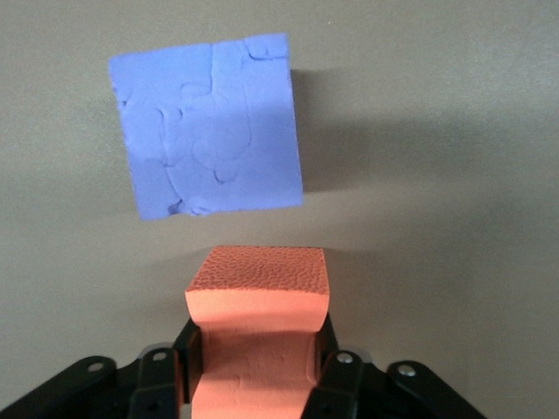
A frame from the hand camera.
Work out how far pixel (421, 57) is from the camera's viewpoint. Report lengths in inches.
6.5
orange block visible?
Yep
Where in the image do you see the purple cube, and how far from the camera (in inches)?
(210, 140), 4.5 inches
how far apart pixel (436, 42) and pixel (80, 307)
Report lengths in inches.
9.5
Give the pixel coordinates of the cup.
Can't see any cup
